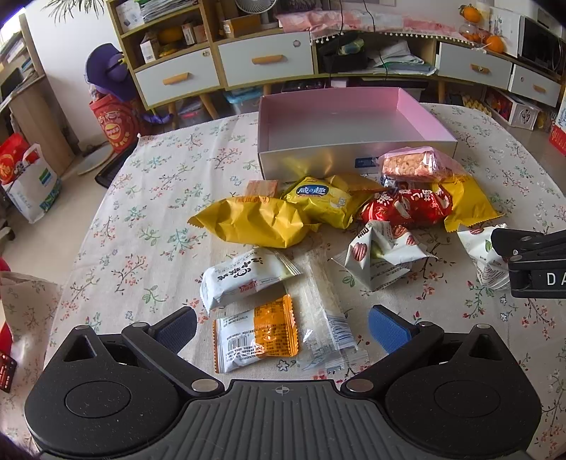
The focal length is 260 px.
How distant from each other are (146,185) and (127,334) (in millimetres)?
350

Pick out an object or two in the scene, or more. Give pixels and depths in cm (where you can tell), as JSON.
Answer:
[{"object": "pink rice bar", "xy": [414, 164], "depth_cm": 22.9}, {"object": "big yellow bag", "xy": [251, 221], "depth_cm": 22.7}, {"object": "clear wrapper", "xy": [325, 311]}, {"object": "white packet", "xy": [244, 276], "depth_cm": 20.6}, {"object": "empty pink-lined box", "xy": [354, 120], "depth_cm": 39.2}, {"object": "red bag", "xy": [407, 207], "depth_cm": 22.9}]

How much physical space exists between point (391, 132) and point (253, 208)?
273 mm

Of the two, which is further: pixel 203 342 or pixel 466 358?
pixel 203 342

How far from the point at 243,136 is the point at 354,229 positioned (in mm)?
260

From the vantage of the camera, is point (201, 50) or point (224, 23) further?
point (201, 50)

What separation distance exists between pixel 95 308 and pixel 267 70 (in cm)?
103.1

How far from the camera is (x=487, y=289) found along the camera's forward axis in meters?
0.190

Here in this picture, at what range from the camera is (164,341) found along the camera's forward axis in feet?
0.328

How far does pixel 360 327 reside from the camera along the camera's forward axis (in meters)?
0.198

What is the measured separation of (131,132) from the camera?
1117mm

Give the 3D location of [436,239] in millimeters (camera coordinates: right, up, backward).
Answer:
(153, 6, -234)

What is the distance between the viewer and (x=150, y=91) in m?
0.919

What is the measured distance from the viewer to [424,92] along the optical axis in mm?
1023

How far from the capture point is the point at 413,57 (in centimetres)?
83.7

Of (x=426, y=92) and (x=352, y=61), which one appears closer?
(x=352, y=61)

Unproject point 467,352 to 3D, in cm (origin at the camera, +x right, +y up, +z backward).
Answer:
(5.9, -3.4, -6.4)

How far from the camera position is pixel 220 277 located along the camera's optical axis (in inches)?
8.47
